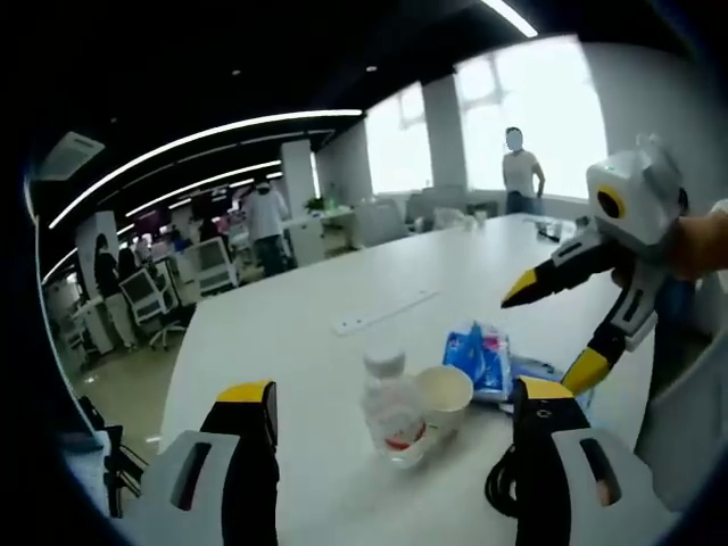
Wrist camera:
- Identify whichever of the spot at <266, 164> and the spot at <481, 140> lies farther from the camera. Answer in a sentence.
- That's the spot at <266, 164>.
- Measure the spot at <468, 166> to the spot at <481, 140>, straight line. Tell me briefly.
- Roughly 0.39 m in a straight line.
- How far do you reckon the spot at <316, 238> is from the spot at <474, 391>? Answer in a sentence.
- They're about 2.99 m apart.
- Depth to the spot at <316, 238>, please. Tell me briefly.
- Somewhere near 3.00 m.
